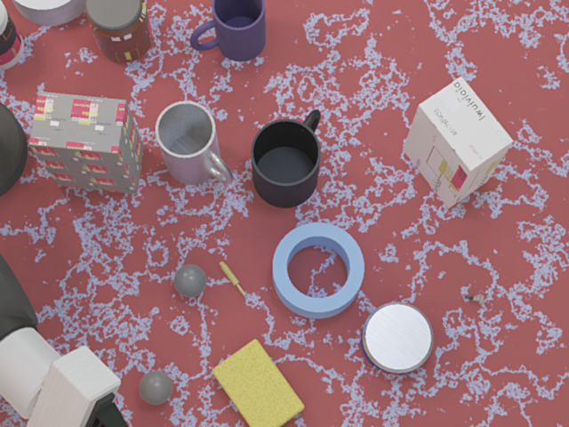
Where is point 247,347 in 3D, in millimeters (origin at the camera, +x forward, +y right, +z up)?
(1258, -44, -159)

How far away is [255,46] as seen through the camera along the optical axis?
1.349m

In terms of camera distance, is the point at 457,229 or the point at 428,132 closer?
the point at 428,132

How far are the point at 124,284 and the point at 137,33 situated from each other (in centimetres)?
31.1

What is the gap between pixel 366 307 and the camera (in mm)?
1298

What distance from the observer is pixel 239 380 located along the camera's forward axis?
1.248 metres

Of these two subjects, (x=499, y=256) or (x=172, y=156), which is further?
(x=499, y=256)

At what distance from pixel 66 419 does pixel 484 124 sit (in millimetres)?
558

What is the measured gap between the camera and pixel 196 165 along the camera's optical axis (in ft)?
4.142

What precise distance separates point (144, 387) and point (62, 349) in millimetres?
122

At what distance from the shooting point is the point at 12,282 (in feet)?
3.856

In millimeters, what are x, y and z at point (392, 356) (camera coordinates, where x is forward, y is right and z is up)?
(1248, 128, -169)

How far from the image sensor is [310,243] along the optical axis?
1.305m

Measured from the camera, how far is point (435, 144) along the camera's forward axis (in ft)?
4.024

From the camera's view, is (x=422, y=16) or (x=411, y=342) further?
(x=422, y=16)

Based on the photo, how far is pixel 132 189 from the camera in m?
1.316

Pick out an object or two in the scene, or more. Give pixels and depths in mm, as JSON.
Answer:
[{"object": "ball", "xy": [156, 387], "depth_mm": 1233}]

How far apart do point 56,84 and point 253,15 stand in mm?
272
